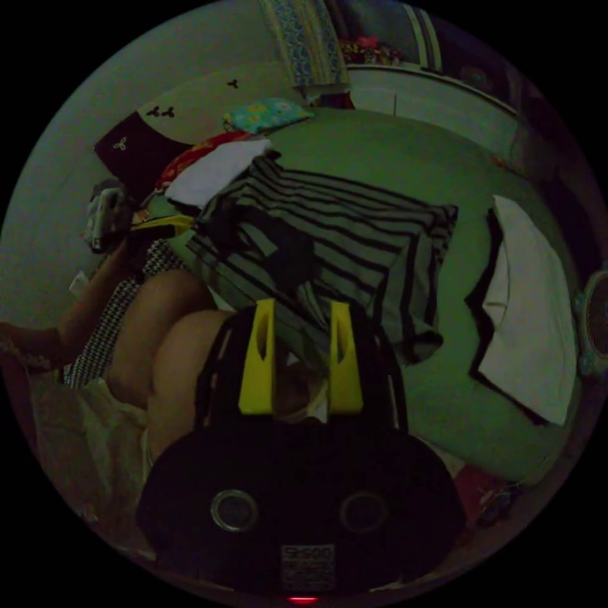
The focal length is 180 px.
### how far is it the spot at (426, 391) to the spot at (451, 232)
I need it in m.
Around 0.303 m

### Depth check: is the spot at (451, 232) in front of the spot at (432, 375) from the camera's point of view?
No

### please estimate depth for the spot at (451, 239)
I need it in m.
Around 0.273 m

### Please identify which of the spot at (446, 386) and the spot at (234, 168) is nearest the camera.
The spot at (446, 386)

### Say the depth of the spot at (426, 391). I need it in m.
Around 0.203 m

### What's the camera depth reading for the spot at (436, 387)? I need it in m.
Around 0.200 m

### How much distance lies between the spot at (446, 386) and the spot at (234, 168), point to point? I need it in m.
Around 0.791 m

